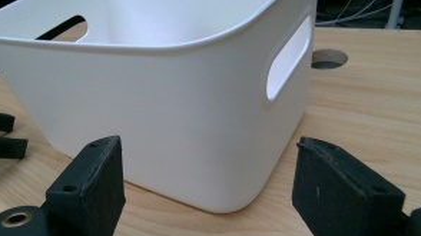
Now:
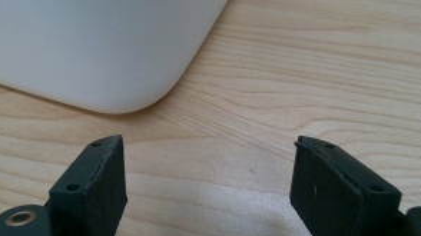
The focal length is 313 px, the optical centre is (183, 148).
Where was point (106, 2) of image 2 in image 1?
[229, 162]
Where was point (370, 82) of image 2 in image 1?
hidden
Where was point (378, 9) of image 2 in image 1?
[396, 147]
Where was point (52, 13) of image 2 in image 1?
[201, 166]
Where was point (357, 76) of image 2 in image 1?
hidden
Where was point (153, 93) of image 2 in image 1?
[244, 202]
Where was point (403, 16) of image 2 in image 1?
[413, 153]
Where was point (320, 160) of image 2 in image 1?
on the gripper
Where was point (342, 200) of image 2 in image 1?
on the gripper
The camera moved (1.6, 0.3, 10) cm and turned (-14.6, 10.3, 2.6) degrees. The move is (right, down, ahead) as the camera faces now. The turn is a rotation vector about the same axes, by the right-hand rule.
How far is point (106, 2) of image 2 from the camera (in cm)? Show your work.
Match in image 1: (229, 162)
Lens distortion: small
Corrected for the turn = (229, 162) rotated by (14.6, -10.3, -2.6) degrees = (171, 80)
Parallax in y = 80 - 2 = 78 px
Pixels from centre = 80 - 148 = -68 px
Depth = (focal length × move down - pixels from centre × move ahead) / parallax = (313 × 0.3 - (-68) × 10) / 78 = (93.9 - (-680)) / 78 = 773.9 / 78 = 9.9 cm
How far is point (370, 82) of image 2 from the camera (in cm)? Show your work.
Match in image 1: hidden, so can't triangulate
Depth by eye ≈ 15.1 cm
